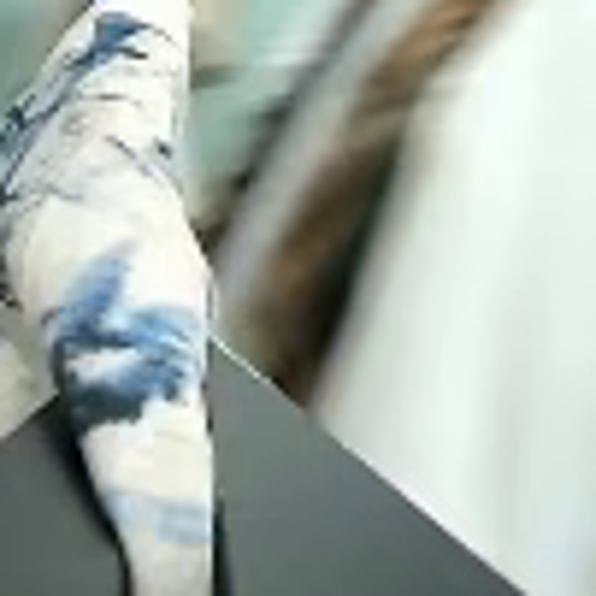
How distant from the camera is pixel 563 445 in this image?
0.627 metres

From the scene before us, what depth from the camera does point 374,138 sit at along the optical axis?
24.52 inches

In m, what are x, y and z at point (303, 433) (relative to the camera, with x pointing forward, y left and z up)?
(0.130, 0.000, -0.013)

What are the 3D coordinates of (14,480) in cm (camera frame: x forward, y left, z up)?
(12.0, 2.5, -1.6)

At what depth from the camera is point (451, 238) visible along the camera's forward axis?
58.8 cm

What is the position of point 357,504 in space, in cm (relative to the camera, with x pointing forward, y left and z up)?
(11.5, -0.5, -1.7)

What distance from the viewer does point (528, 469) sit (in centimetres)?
61.7

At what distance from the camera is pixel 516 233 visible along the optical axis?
60.4 cm

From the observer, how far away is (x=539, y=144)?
610mm

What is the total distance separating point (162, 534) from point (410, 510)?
2.1cm

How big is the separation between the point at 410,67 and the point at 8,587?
54.0cm

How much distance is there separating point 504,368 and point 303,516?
498mm

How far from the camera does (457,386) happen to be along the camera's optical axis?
0.584 m

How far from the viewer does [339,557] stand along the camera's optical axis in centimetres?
10.6

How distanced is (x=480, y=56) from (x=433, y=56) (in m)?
0.024

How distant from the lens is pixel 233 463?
4.81 inches
